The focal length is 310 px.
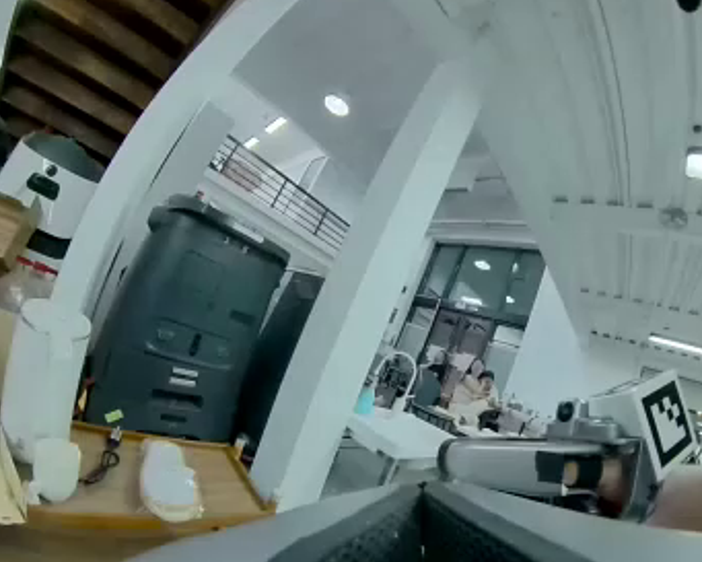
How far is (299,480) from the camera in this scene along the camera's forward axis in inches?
40.95

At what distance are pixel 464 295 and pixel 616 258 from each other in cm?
379.6

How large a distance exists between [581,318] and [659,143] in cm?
349.9

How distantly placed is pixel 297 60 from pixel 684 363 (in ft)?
23.29

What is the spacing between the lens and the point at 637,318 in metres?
3.20

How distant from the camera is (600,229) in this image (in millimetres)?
2318

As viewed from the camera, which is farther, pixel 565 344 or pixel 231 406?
pixel 565 344

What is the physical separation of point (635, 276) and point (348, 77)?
386.1 centimetres

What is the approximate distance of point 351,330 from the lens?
3.748 feet

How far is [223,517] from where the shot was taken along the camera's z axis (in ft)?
1.60

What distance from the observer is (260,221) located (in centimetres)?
605.2

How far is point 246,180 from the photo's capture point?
236.54 inches

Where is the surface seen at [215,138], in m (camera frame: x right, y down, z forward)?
(-1.002, -1.042, 2.222)

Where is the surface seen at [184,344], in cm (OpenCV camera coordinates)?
(-62.8, 21.7, 111.6)

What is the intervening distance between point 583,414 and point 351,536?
0.22 metres

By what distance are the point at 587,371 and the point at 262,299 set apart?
5469 millimetres

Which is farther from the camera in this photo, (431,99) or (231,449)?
(431,99)

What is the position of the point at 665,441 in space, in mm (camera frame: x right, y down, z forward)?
(204, 99, 119)

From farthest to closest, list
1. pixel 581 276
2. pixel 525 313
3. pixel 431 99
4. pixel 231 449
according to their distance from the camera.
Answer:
pixel 525 313
pixel 581 276
pixel 431 99
pixel 231 449

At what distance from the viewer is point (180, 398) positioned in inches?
43.71

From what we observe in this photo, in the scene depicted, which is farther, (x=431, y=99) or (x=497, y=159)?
(x=497, y=159)

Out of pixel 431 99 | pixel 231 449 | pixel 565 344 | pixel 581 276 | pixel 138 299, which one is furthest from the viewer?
pixel 565 344

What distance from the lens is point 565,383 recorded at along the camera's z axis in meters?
4.35
